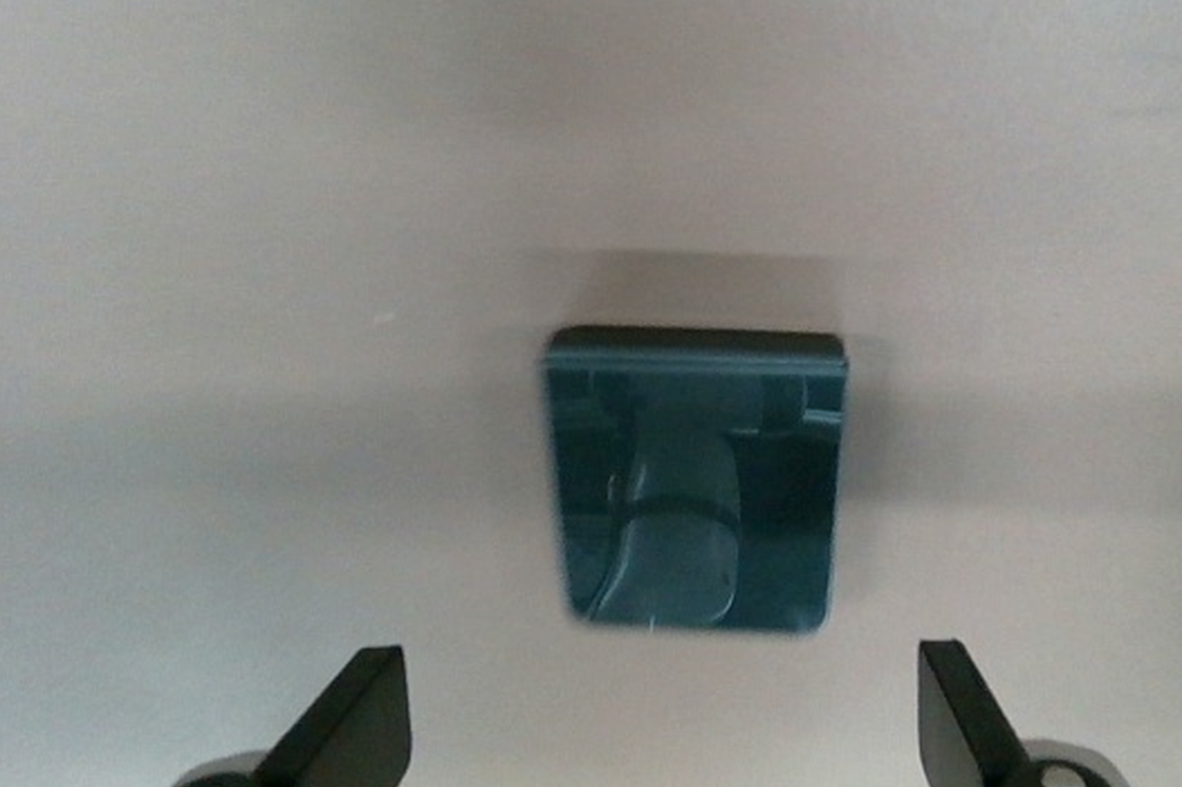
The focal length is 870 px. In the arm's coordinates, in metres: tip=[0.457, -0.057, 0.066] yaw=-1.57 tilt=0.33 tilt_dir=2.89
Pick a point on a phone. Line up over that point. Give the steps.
Phone: at (694, 474)
Going straight down, the gripper lands at: (695, 476)
Offset right in the image ~ 0.000 m
Offset up in the image ~ 0.000 m
Image right, in the arm's axes = (cos(yaw), sin(yaw)) = (cos(-1.57), sin(-1.57)) = (0.001, -1.000)
Image up, in the arm's axes = (-sin(yaw), cos(yaw)) = (1.000, 0.001)
Move = offset right * image right + offset up * image up = 0.000 * (0.001, -1.000) + 0.000 * (1.000, 0.001) = (0.000, 0.000) m
Target = tip + move = (0.457, -0.057) + (0.000, 0.000) = (0.457, -0.057) m
Distance to move = sqrt(0.000**2 + 0.000**2) = 0.000 m
Lined up before the move (within 0.02 m)? 0.000 < 0.02, so yes
